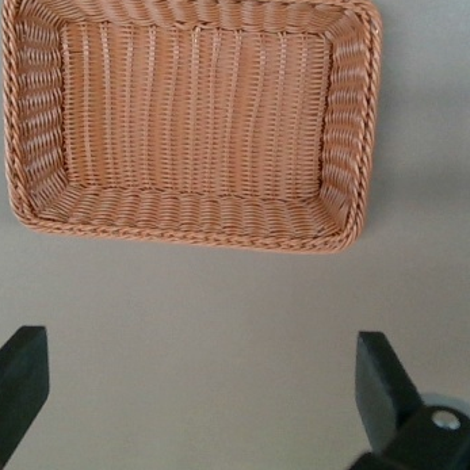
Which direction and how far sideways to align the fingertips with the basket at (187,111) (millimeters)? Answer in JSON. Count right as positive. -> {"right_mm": -40}
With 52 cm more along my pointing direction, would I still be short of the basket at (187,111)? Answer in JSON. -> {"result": false}
